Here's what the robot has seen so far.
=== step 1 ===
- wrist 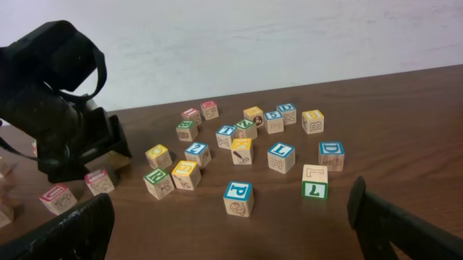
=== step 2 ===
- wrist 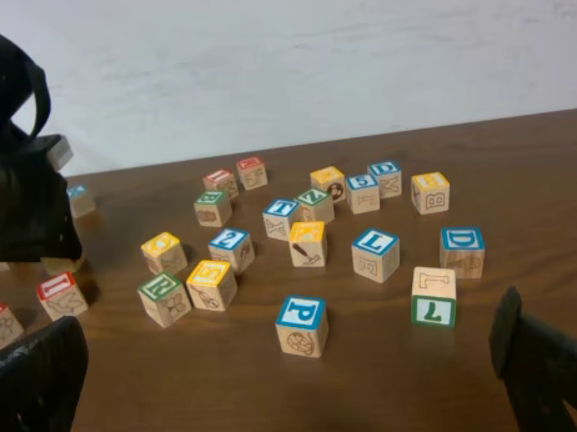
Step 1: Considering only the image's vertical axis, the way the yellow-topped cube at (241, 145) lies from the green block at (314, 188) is up.
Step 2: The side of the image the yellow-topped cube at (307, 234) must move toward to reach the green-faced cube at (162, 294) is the left.
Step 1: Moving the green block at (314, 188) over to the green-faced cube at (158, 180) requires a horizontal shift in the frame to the left.
